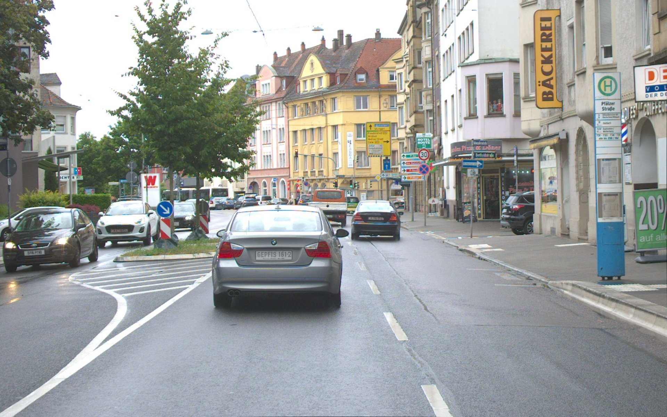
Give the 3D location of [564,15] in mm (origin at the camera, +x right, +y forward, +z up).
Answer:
(7117, 36322, 5710)

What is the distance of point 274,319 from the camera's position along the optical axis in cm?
1497

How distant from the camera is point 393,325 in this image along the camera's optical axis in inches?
559

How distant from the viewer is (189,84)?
99.1 ft

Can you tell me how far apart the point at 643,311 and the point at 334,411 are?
793 centimetres

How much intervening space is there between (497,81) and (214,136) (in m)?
27.4

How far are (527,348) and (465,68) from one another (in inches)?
2214

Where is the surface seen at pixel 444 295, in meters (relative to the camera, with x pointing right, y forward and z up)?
(1.77, 18.58, -1.42)

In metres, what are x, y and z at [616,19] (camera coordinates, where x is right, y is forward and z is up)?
(7.19, 29.98, 4.61)

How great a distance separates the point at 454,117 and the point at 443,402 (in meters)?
65.1

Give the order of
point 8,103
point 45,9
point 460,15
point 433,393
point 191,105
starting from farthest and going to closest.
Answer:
point 460,15 → point 8,103 → point 45,9 → point 191,105 → point 433,393

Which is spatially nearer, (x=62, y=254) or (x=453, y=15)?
(x=62, y=254)

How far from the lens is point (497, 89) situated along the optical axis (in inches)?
2200

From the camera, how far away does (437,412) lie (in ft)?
27.7

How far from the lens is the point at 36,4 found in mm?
31847

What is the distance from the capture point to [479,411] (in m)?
8.62

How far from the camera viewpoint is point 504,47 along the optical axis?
55.9 meters

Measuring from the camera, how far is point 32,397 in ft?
30.6

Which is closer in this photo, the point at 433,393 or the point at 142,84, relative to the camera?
the point at 433,393

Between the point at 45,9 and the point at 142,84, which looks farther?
the point at 45,9

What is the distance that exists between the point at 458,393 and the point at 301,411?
151cm

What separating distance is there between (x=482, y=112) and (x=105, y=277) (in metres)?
35.8

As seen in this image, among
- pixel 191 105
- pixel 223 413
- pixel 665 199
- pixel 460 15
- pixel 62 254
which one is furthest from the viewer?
pixel 460 15
